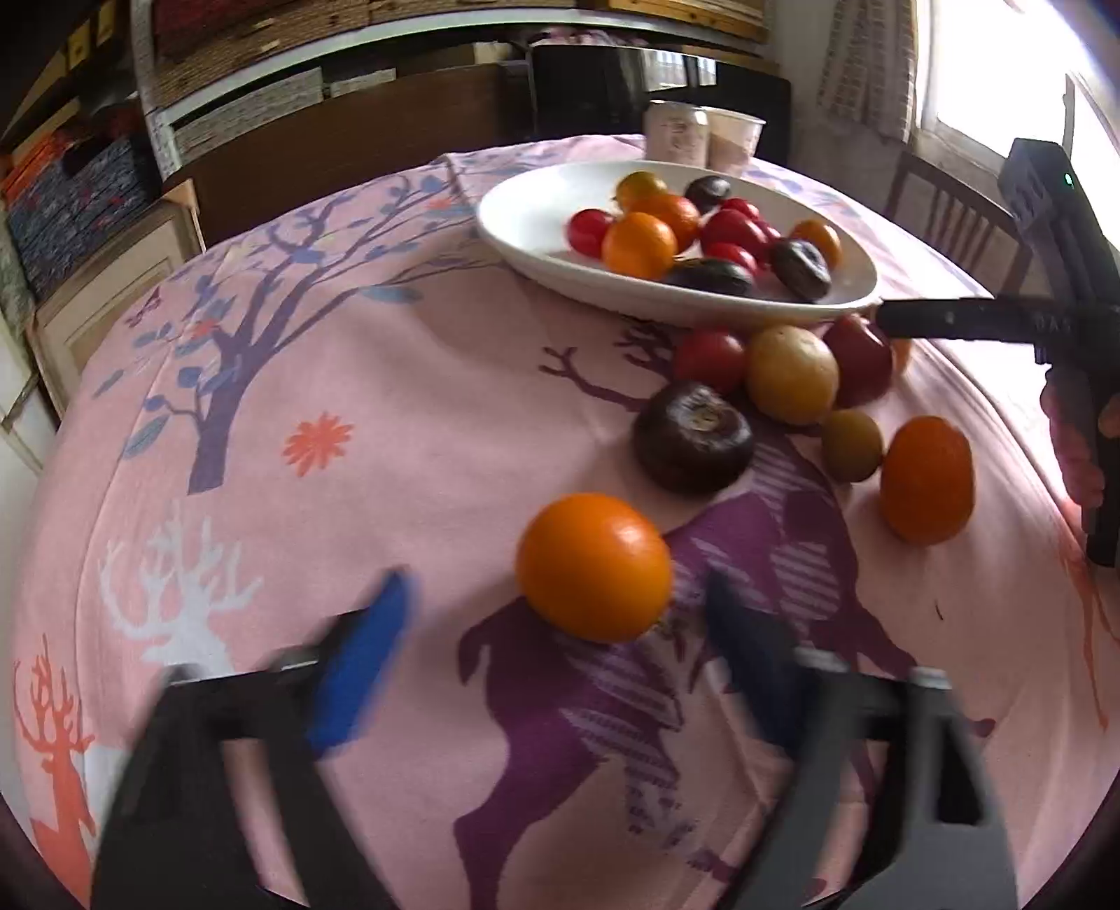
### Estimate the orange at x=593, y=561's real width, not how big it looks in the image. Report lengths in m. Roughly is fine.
Best guess: 0.04 m.

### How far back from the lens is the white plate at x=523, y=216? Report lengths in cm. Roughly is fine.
About 25 cm from the camera.

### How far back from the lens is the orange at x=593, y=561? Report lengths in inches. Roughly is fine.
I'd say 4 in.

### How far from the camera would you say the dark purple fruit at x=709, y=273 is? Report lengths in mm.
Depth: 155 mm.

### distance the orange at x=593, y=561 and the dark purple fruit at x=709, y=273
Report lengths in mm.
roughly 127 mm

